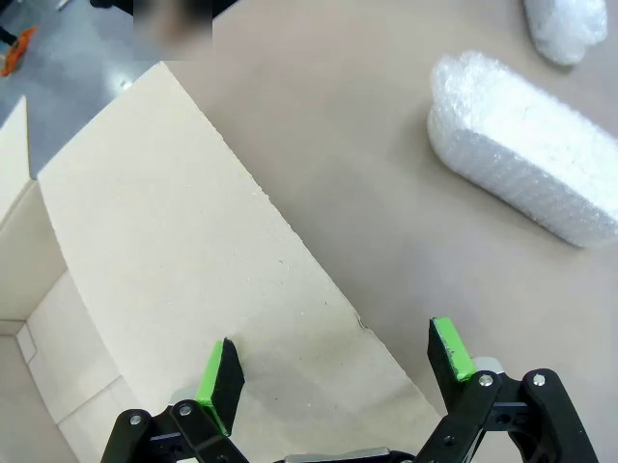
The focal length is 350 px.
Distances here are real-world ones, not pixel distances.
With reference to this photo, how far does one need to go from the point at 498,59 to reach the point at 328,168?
0.595ft

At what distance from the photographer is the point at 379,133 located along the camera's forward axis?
0.257 m

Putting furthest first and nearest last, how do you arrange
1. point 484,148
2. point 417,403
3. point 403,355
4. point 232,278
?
point 403,355, point 484,148, point 232,278, point 417,403

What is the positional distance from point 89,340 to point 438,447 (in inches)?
13.12

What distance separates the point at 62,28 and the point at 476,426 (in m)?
2.755

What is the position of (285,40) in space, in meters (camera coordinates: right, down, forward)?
(-0.021, -0.179, 0.285)

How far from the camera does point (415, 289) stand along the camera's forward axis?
0.783ft

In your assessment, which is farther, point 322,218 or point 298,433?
point 322,218

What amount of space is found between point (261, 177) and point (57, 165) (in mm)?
155

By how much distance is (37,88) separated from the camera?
5.232 feet

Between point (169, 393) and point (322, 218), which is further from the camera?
point (322, 218)

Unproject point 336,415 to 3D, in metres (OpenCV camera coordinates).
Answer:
(0.012, 0.074, 0.131)

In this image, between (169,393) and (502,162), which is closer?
(169,393)

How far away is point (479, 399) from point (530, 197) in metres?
0.164

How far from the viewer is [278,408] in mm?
137

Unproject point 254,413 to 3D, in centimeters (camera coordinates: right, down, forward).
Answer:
(-2.4, 7.9, 14.0)

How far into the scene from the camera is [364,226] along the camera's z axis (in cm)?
25.2

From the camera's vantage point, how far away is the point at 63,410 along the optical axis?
28.4 cm

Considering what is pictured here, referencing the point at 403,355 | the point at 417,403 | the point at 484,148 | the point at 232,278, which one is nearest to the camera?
the point at 417,403

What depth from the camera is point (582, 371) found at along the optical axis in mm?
201

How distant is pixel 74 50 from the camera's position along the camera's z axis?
1.558 m

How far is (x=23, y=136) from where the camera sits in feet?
0.673

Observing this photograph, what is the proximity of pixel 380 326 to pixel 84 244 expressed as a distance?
0.661ft
